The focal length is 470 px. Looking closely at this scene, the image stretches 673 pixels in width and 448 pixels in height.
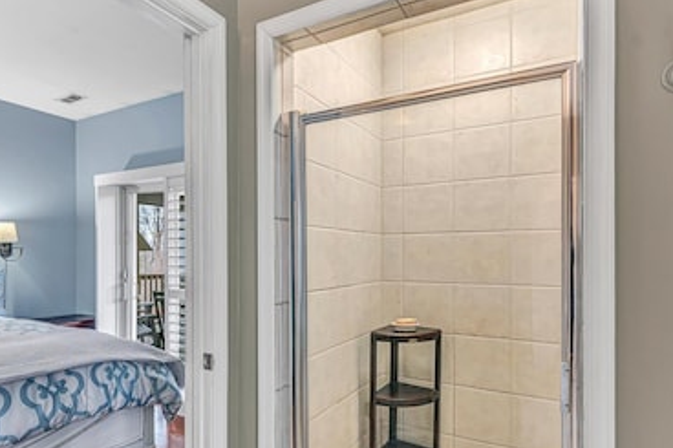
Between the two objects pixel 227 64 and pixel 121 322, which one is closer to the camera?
pixel 227 64

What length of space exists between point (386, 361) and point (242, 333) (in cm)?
132

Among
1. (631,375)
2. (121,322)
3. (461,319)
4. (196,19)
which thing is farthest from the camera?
(121,322)

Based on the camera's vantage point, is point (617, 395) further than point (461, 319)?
No

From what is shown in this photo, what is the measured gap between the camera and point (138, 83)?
385cm

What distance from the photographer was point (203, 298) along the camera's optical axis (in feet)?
4.84

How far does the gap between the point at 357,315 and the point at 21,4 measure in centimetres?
245

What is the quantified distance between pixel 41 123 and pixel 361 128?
11.6 feet

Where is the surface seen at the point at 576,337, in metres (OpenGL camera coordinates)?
(0.57, -0.27, -1.11)

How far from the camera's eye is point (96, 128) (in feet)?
15.3

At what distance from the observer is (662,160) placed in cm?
104

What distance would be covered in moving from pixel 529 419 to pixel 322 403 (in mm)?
1072

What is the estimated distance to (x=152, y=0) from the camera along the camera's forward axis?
4.48 feet

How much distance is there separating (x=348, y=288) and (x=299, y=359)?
0.81 m

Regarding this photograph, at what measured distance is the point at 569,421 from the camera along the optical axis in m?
1.12

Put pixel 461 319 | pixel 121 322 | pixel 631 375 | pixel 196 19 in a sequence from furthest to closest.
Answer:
1. pixel 121 322
2. pixel 461 319
3. pixel 196 19
4. pixel 631 375

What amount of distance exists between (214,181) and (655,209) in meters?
1.17

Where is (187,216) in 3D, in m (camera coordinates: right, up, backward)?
(-0.47, 0.02, -1.49)

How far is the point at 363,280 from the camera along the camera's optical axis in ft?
8.26

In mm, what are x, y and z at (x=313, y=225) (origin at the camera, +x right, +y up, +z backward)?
(-101, -16, -2030)

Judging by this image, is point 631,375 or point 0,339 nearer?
point 631,375

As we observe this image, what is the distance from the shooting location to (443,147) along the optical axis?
2639 mm

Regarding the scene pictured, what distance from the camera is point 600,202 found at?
1.07m
